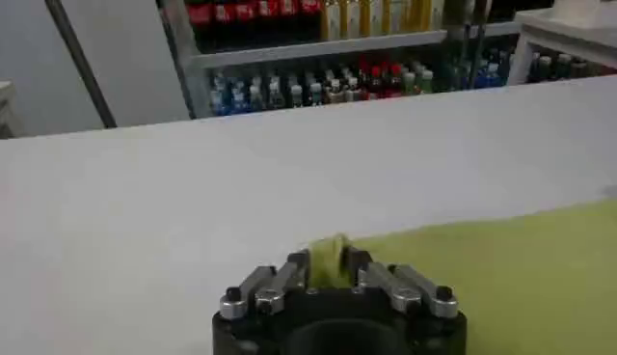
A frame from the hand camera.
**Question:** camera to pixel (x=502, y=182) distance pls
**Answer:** 29.5 cm from the camera.

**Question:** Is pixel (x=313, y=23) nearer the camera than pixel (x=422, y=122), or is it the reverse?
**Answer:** Pixel (x=422, y=122) is closer.

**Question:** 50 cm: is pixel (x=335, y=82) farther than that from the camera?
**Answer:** yep

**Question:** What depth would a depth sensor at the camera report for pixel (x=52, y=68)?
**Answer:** That's 158.5 cm.

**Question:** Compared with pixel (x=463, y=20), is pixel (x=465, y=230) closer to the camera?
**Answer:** yep

